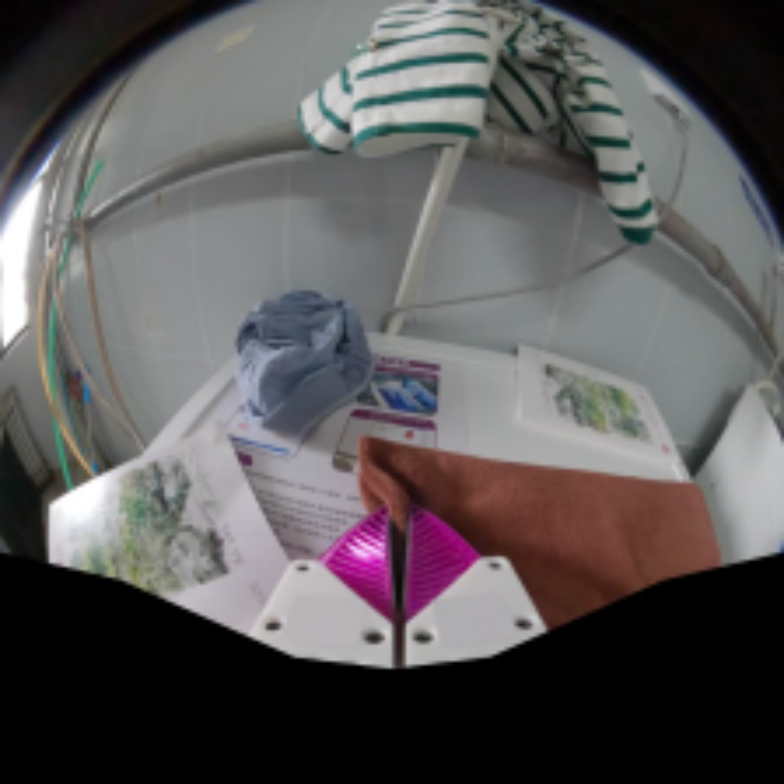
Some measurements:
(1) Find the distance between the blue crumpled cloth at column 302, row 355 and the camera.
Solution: About 10.8 inches from the camera.
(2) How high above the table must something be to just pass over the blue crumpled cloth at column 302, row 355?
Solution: Its top is 2.1 inches up.
